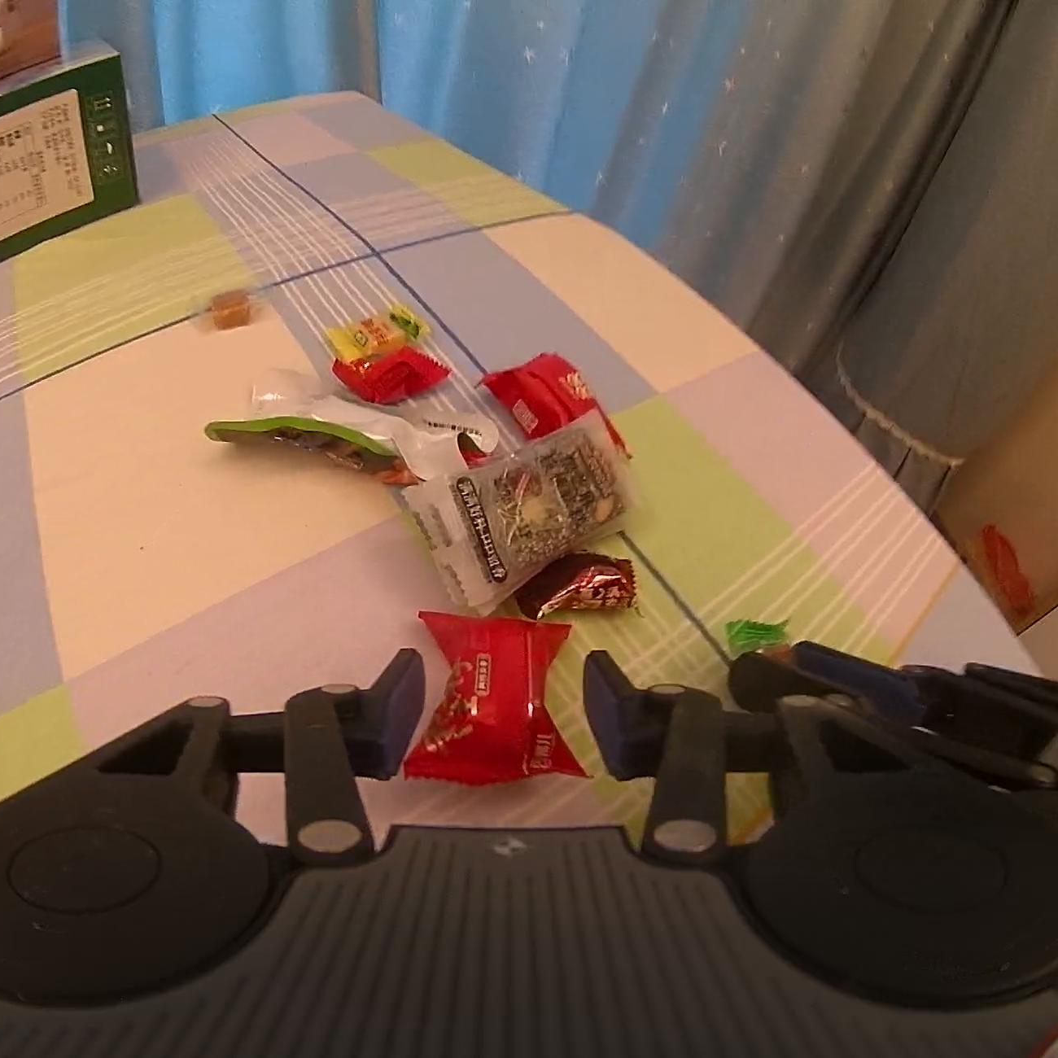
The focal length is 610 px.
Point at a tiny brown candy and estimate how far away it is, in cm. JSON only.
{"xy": [575, 582], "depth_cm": 20.7}
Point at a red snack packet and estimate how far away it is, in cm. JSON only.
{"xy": [490, 729], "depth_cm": 16.0}
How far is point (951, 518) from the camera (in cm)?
116.1
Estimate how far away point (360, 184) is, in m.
0.401
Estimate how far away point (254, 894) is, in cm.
4.8
